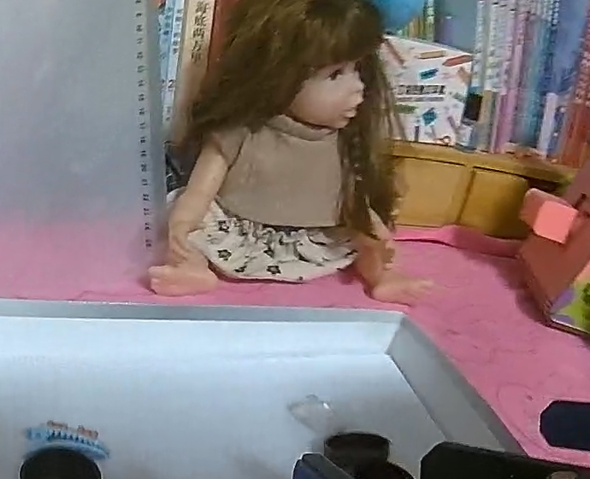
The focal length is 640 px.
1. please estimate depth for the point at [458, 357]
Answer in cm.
44.4 cm
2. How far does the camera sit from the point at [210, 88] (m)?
0.446 m
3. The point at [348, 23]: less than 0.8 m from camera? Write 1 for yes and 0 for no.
1
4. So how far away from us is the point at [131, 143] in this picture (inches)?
17.2 in
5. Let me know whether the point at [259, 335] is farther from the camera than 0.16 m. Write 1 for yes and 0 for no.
1
